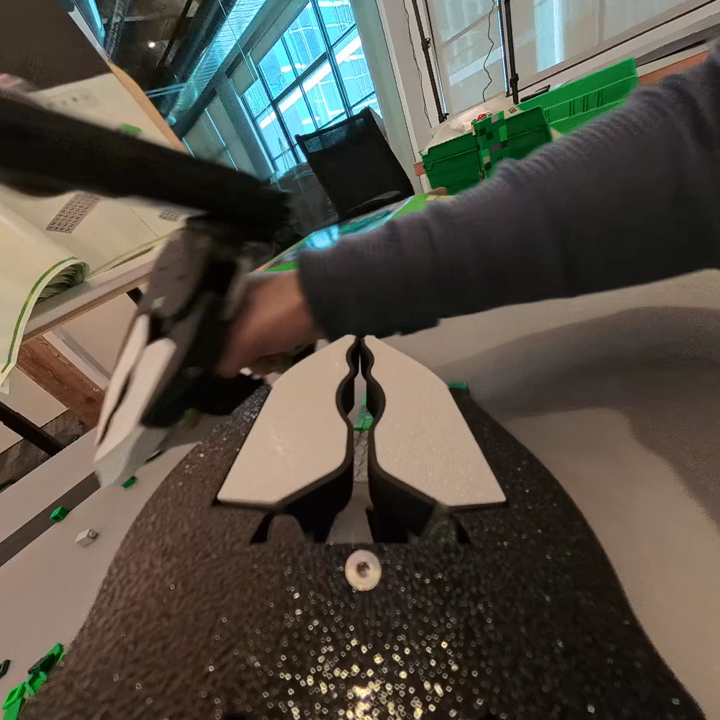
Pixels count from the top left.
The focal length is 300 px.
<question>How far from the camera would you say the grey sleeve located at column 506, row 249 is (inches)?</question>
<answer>From where the picture was taken, the grey sleeve located at column 506, row 249 is about 6.3 inches away.</answer>
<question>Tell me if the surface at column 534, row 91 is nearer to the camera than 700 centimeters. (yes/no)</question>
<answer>yes</answer>
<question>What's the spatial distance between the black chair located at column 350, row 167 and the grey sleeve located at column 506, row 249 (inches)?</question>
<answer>The distance from the black chair located at column 350, row 167 to the grey sleeve located at column 506, row 249 is 54.7 inches.</answer>
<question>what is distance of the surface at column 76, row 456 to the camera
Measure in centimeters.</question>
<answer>Measured from the camera, the surface at column 76, row 456 is 39.2 centimeters away.</answer>
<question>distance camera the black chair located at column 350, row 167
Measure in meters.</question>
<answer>From the lens, the black chair located at column 350, row 167 is about 1.308 meters away.</answer>
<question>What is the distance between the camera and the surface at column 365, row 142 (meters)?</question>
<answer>Seen from the camera, the surface at column 365, row 142 lies at a depth of 1.362 meters.</answer>
